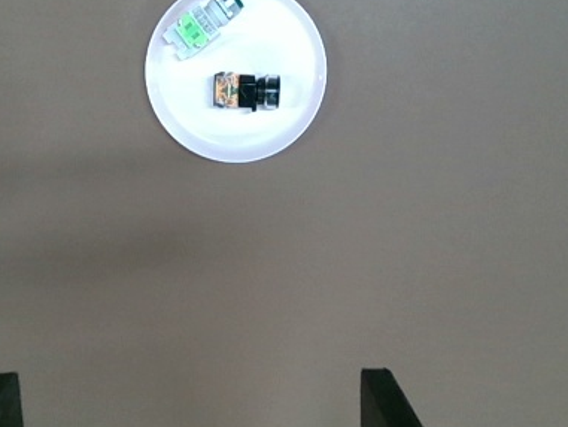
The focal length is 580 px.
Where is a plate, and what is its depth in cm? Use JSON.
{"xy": [273, 38], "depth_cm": 59.3}
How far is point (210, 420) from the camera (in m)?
0.678
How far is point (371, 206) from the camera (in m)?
0.626
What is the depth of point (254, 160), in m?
0.604
